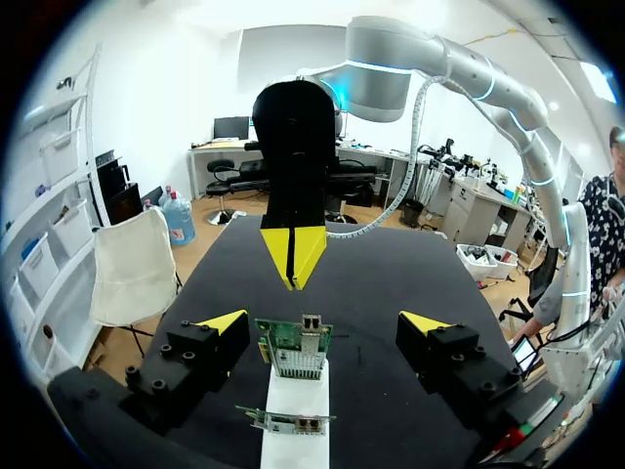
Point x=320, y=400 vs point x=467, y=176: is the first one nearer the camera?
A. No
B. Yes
B
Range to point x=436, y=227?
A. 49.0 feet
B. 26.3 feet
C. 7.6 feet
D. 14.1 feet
C
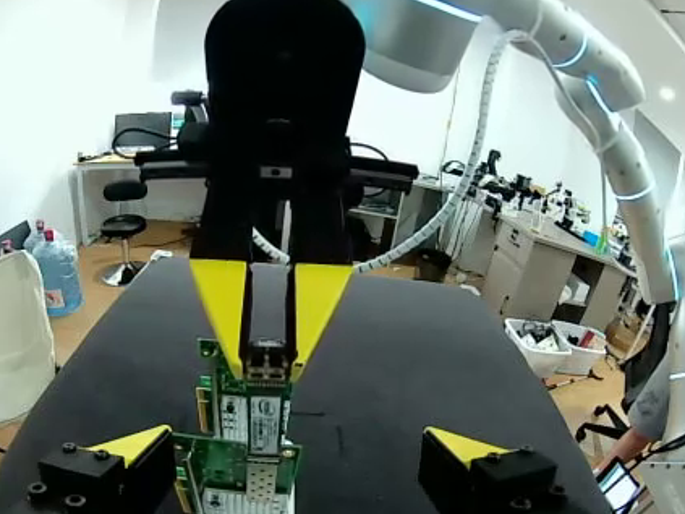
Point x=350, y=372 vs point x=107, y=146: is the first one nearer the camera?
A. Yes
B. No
A
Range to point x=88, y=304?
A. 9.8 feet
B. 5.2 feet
B
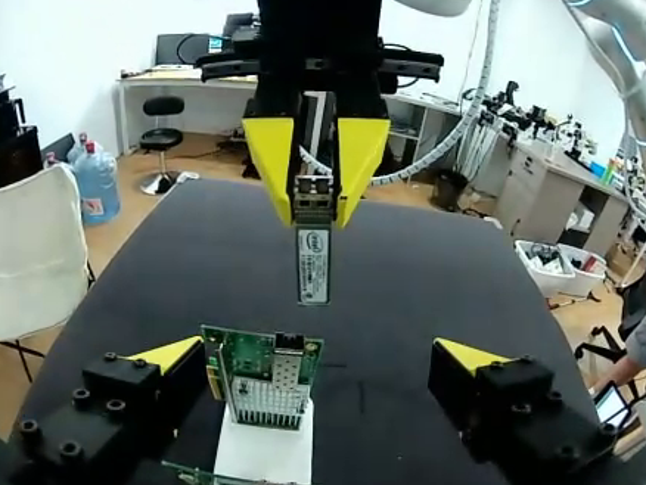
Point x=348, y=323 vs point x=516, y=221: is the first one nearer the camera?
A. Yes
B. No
A
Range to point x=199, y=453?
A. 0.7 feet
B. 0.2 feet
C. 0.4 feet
A
